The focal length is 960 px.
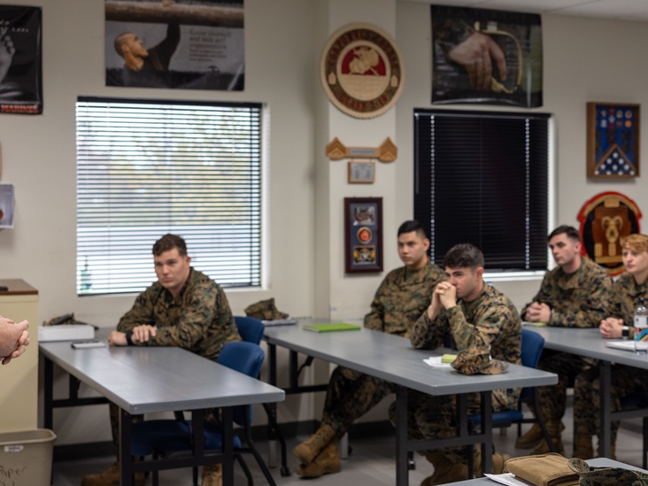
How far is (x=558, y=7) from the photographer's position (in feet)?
22.2

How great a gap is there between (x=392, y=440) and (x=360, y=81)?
7.72 ft

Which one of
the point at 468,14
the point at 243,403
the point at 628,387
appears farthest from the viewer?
the point at 468,14

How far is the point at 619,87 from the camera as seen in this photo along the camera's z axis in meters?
7.31

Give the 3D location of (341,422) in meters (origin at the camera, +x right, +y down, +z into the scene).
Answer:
(0.10, 1.03, 5.47)

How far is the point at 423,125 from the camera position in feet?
21.7

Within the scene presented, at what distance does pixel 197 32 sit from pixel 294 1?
710 mm

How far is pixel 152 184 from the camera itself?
5942 millimetres

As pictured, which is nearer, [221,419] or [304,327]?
[221,419]

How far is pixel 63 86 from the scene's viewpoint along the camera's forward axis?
18.3ft

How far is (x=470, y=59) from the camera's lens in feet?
21.9

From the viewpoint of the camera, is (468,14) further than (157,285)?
Yes

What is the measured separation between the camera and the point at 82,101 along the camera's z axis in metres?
5.70

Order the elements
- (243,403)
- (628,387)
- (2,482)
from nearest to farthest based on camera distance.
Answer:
(243,403) → (2,482) → (628,387)

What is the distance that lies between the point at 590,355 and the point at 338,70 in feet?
7.88

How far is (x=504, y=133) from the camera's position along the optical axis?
6925 mm

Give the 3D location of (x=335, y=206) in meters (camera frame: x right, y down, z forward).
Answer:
(0.08, -0.23, 6.11)

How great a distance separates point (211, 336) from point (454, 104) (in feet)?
8.53

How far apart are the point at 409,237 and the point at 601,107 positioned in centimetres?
237

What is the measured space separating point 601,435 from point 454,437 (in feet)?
3.65

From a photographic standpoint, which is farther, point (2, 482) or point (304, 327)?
point (304, 327)

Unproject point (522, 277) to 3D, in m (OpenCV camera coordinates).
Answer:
(1.44, 0.25, 7.00)

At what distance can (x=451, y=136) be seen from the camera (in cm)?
673
